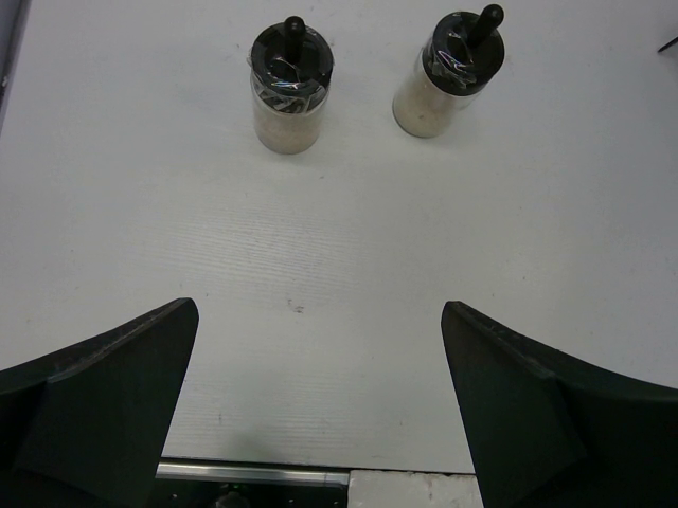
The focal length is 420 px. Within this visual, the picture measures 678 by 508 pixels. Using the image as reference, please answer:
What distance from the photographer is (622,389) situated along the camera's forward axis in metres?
0.068

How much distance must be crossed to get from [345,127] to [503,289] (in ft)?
0.743

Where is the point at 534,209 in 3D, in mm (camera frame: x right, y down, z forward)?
(209, -54, 431)

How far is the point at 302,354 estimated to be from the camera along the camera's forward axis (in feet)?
1.241

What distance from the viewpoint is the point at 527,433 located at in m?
0.087

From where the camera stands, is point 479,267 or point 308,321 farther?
point 479,267

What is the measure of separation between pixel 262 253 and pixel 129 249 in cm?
11.8

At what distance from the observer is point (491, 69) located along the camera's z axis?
0.322 meters

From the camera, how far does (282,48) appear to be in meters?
0.289

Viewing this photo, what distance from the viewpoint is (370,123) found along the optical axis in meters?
0.418

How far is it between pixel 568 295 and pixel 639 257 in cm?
9.8

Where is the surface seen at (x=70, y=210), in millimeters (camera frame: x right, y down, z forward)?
(-236, -45, 367)

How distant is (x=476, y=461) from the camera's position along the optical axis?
0.116 metres

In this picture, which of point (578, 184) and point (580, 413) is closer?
point (580, 413)

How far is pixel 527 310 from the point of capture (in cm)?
41.4

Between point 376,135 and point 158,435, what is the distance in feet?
1.180

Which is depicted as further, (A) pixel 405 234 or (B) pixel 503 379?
(A) pixel 405 234
